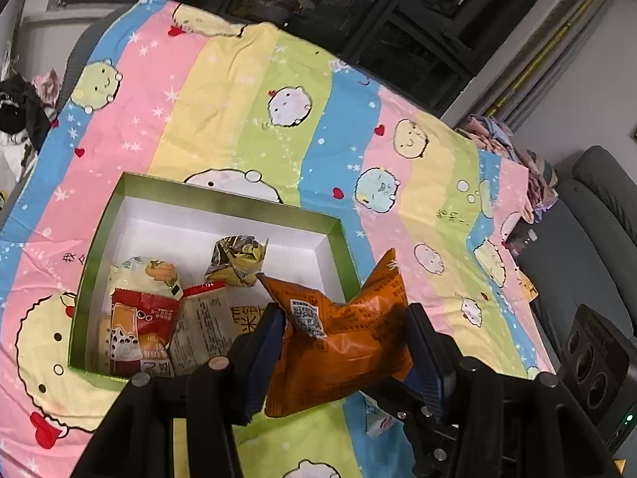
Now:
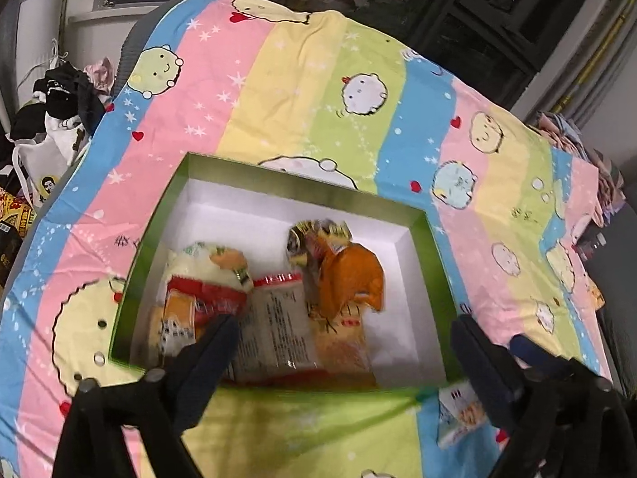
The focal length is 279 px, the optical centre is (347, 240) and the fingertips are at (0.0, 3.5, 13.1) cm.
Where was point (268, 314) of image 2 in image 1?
[198, 319]
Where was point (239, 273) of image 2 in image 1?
[171, 284]
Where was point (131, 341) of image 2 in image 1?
[85, 350]
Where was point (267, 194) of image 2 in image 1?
[195, 209]
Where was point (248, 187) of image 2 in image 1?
[178, 203]
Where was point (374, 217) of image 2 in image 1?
[293, 226]
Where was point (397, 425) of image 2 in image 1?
[324, 417]
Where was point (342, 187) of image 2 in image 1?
[262, 201]
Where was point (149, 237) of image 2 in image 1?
[94, 252]
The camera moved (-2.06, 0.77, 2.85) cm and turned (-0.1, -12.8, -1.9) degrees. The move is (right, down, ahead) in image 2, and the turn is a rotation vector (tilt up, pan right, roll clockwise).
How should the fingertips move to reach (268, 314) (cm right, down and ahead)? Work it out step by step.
In image 1: (198, 319)
Lens distortion: too large to triangulate
Depth ~ 20.3 cm
Right of the camera ~ -6.1 cm
Down from the camera ~ 5.7 cm
From the fingertips = (right, down, depth) - fingertips = (-6.1, 5.7, 20.3) - (0.0, 3.5, 13.1) = (-6.1, 2.2, 7.2) cm
Between the fingers? no
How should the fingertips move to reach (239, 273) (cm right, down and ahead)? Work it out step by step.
In image 1: (171, 284)
Lens distortion: too large to triangulate
Depth ~ 19.7 cm
Right of the camera ~ -8.1 cm
Down from the camera ~ 2.5 cm
From the fingertips = (right, down, depth) - fingertips = (-8.1, 2.5, 19.7) - (0.0, 3.5, 13.1) = (-8.1, -1.0, 6.6) cm
Between the fingers? no
